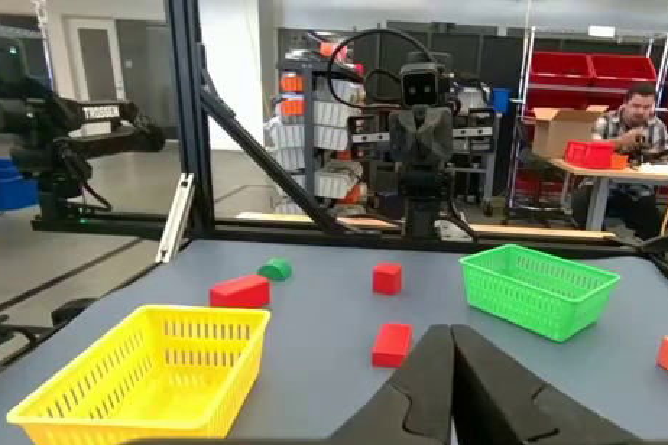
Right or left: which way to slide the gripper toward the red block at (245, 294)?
left
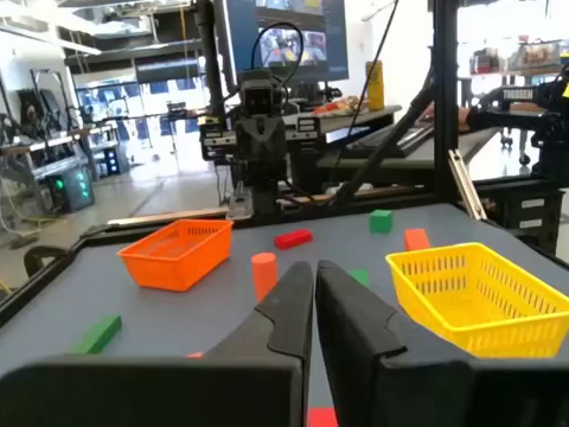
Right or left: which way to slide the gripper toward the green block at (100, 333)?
left
